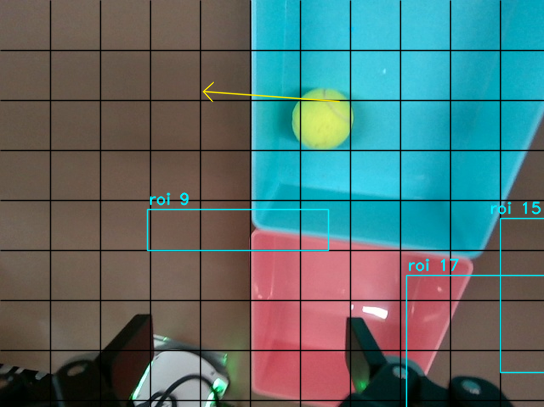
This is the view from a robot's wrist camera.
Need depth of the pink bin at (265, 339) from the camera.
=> 54 cm
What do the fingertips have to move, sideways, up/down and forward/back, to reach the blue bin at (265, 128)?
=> right: 0 cm / up: 12 cm / forward: 19 cm
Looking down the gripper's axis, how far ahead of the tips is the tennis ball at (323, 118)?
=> 18 cm
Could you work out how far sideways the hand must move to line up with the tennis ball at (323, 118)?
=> right: 6 cm
